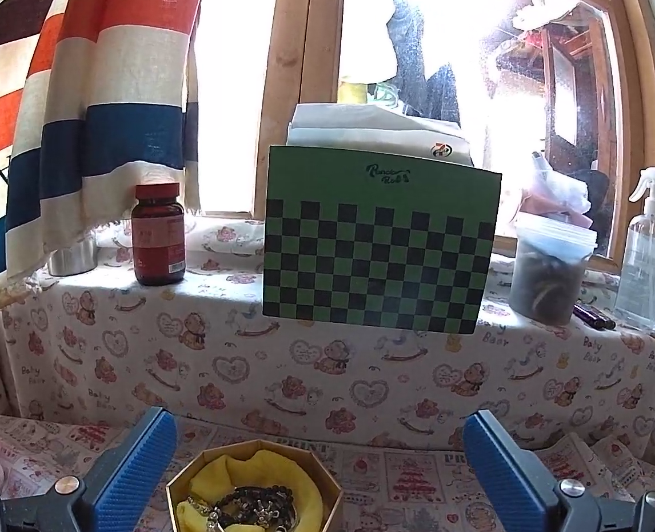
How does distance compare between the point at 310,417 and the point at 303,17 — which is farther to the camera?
the point at 303,17

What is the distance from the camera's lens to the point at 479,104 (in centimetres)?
77.2

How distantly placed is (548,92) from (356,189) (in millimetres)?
1045

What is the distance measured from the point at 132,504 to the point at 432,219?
24.3 centimetres

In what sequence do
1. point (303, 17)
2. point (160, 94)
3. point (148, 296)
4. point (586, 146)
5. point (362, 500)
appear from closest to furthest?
point (362, 500) → point (160, 94) → point (148, 296) → point (303, 17) → point (586, 146)

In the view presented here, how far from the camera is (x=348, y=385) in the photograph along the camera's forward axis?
313 mm

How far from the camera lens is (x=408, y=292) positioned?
0.864 ft

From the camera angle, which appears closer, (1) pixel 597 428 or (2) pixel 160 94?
(2) pixel 160 94

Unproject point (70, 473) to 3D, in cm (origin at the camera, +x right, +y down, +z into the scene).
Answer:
(-24.7, 18.8, 22.3)

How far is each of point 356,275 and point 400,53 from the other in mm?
703

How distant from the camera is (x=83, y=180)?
25.6cm

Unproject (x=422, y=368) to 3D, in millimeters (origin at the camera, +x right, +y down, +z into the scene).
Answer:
(87, 92, 304)

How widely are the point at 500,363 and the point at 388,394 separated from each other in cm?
11.4

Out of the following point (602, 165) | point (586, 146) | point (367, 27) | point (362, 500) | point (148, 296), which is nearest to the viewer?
point (362, 500)

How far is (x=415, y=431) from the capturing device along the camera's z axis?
321 millimetres

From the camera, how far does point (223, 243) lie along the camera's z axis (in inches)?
15.67

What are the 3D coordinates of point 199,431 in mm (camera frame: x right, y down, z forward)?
(-133, 169, 318)

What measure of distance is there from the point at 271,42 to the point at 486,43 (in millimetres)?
756

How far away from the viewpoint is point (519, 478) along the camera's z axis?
6.3cm

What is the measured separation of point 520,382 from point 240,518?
0.288 metres

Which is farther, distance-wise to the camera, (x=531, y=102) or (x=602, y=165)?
(x=531, y=102)

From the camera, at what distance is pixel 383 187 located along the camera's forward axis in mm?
244

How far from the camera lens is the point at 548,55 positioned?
32.16 inches
